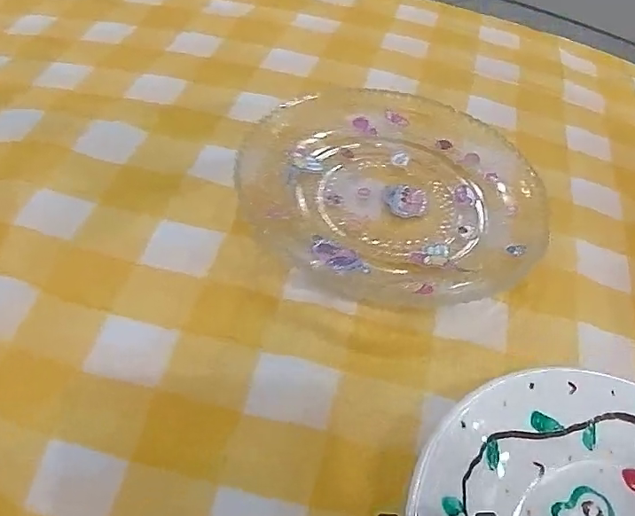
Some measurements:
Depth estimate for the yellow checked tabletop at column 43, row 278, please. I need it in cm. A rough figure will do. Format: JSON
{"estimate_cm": 25}

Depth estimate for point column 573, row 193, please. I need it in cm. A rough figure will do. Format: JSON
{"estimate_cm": 33}

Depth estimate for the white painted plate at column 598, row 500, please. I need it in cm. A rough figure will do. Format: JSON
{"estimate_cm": 16}

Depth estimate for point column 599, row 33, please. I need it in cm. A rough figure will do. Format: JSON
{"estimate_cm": 146}

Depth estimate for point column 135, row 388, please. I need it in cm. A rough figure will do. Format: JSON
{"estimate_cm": 22}

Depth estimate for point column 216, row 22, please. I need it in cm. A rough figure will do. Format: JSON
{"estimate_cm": 41}

